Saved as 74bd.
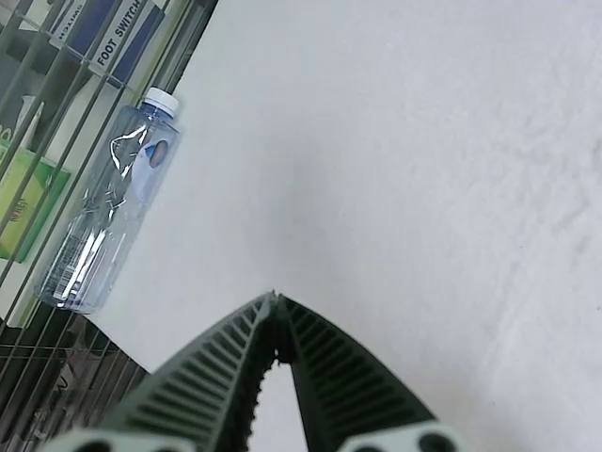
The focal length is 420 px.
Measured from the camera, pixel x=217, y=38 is 0.474m away.
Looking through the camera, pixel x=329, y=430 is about 0.082m away.
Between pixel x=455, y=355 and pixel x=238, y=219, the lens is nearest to pixel x=455, y=355.
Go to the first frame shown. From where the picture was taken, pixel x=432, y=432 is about 0.078m away.
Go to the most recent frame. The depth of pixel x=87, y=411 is 1.161m.
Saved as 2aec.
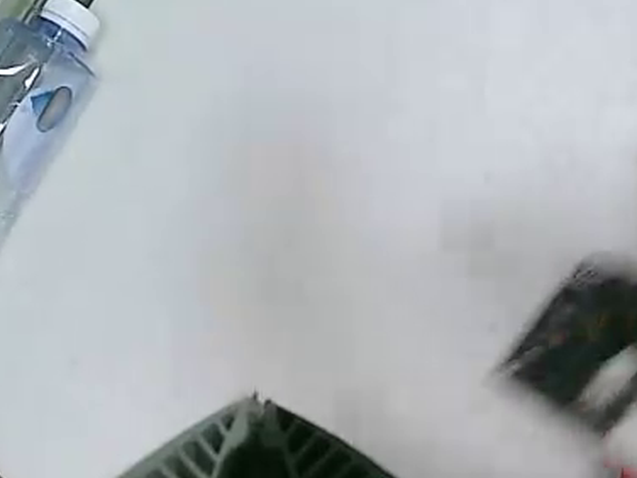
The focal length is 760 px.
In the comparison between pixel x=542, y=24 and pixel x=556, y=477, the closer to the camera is pixel x=556, y=477.
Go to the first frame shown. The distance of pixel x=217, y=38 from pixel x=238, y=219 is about 0.225m.
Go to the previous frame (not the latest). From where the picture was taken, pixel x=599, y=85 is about 0.268m away.
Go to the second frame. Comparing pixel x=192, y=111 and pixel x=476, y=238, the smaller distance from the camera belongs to pixel x=476, y=238.
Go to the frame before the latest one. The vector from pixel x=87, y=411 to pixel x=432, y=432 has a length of 1.328m.
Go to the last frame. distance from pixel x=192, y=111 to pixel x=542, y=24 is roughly 0.191m
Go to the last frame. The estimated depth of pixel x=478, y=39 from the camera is 0.373m.
